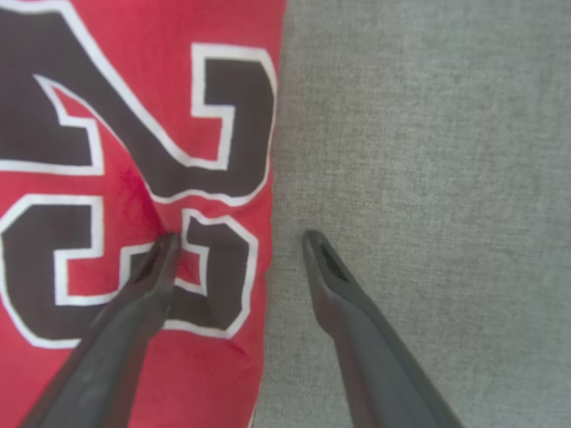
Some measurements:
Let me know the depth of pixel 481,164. 96 mm
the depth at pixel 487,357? 98 mm
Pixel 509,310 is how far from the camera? 97 mm
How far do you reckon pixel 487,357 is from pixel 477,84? 82 mm
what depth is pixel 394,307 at 99 mm
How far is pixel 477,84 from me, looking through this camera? 94 mm
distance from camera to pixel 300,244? 101 mm
